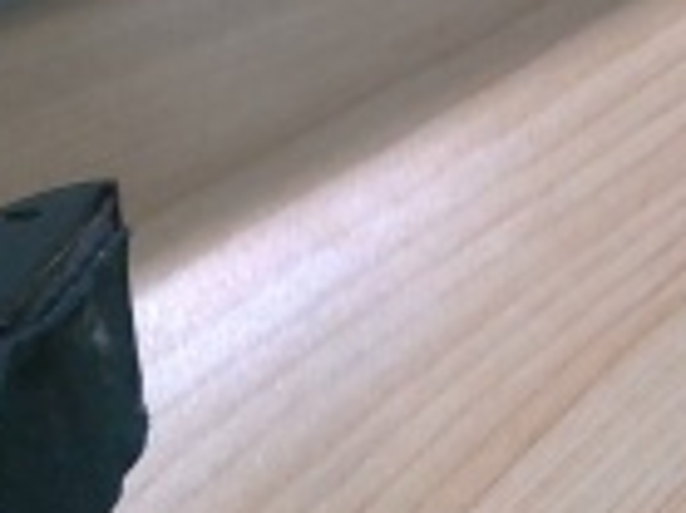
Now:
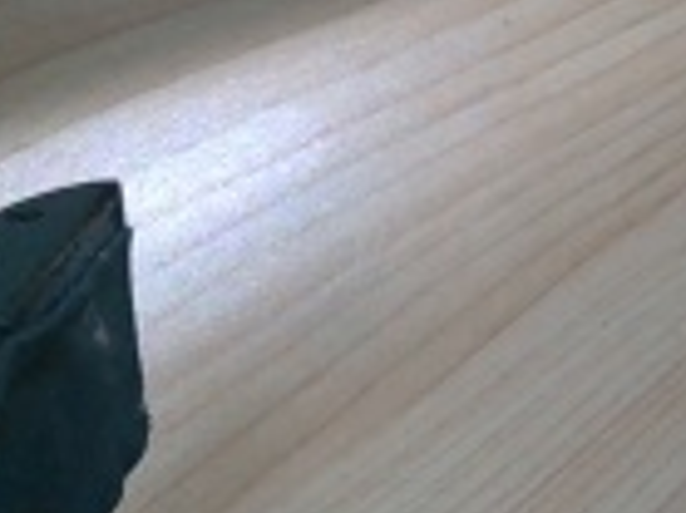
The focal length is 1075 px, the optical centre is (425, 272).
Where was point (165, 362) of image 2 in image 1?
[230, 506]
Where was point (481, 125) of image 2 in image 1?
[510, 242]
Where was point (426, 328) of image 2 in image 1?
[468, 445]
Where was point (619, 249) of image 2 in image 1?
[651, 343]
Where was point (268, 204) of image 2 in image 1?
[315, 347]
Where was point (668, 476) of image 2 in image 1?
out of view
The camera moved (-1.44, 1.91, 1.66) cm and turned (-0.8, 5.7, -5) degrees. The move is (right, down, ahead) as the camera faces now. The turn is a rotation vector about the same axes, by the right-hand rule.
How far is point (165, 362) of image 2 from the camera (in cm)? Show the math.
Match in image 1: (230, 506)
Lens distortion: small
Corrected for the turn = (230, 506) rotated by (0.8, -5.7, 5) degrees = (98, 473)
Parallax in y = 473 - 362 = 111 px
Pixels from centre = 473 - 272 = 201 px
Depth = (focal length * move down - pixels from centre * move ahead) / parallax = (1075 * 1.91 - 201 * 1.66) / 111 = (2053.25 - 333.66) / 111 = 1719.59 / 111 = 15.5 cm
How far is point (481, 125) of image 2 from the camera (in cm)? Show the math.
Match in image 1: (510, 242)
Lens distortion: small
Corrected for the turn = (510, 242) rotated by (0.8, -5.7, 5) degrees = (406, 230)
Parallax in y = 230 - 125 = 105 px
Pixels from centre = 230 - 272 = -42 px
Depth = (focal length * move down - pixels from centre * move ahead) / parallax = (1075 * 1.91 - (-42) * 1.66) / 105 = (2053.25 - (-69.72)) / 105 = 2122.97 / 105 = 20.2 cm
